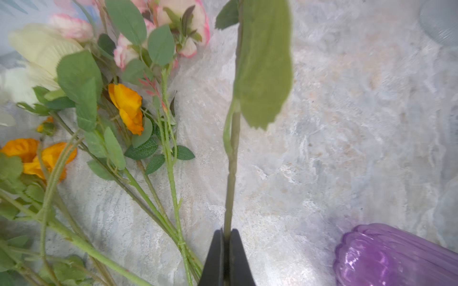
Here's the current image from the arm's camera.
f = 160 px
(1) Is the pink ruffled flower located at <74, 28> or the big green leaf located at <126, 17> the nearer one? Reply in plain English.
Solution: Depth-wise, of the pink ruffled flower located at <74, 28> and the big green leaf located at <126, 17>, the nearer is the big green leaf.
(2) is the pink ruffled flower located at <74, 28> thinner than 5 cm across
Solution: Yes
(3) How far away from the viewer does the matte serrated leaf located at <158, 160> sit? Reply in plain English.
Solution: From where the picture was taken, the matte serrated leaf located at <158, 160> is about 21.5 cm away.
